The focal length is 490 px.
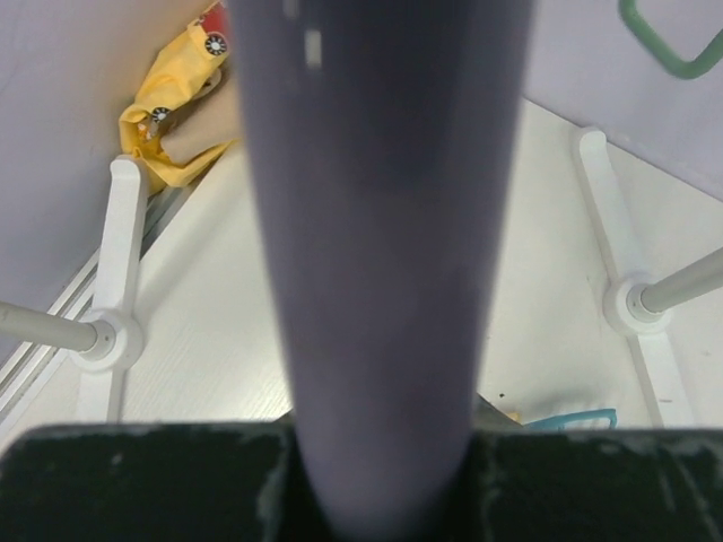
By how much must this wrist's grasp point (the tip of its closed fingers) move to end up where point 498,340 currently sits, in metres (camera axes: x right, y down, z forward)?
(0.120, 0.047, 0.307)

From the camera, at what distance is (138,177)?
0.51m

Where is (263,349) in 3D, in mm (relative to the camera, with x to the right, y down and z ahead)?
(-92, 75, 474)

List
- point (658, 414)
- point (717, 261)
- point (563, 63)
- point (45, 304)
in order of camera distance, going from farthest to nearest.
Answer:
1. point (45, 304)
2. point (563, 63)
3. point (658, 414)
4. point (717, 261)

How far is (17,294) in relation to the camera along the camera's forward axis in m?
0.51

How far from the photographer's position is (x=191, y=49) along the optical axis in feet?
1.50

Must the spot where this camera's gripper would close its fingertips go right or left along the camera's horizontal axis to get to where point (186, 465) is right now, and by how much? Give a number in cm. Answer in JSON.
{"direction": "left", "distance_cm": 2.3}

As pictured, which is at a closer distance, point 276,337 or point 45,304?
point 276,337

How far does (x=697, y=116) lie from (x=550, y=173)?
0.14 m

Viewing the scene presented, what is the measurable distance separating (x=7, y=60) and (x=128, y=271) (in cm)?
19.2

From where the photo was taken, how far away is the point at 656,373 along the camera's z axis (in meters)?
0.42

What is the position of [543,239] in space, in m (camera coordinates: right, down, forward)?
(0.183, -0.031, 0.476)

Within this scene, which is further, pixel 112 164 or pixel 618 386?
pixel 112 164

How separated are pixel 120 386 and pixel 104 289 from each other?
9.2 centimetres

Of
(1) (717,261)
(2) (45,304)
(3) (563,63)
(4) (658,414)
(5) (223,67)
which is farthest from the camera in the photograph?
(2) (45,304)

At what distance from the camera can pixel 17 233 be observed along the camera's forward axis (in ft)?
1.55

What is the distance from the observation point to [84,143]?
47.8cm

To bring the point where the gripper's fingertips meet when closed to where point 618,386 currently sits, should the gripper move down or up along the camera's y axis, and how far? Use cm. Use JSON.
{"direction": "down", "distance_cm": 8.9}

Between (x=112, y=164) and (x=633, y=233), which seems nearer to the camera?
(x=633, y=233)

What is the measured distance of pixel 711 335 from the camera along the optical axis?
1.435 ft

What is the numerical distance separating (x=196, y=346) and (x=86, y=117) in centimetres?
23.1

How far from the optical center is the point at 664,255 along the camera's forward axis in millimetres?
459

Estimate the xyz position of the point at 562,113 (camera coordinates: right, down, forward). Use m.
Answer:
(0.215, -0.169, 0.505)

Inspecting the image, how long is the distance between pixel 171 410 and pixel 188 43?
338mm

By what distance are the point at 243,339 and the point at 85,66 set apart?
0.27 metres

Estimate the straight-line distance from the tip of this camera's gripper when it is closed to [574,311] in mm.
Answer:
364

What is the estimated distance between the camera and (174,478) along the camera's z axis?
3.4cm
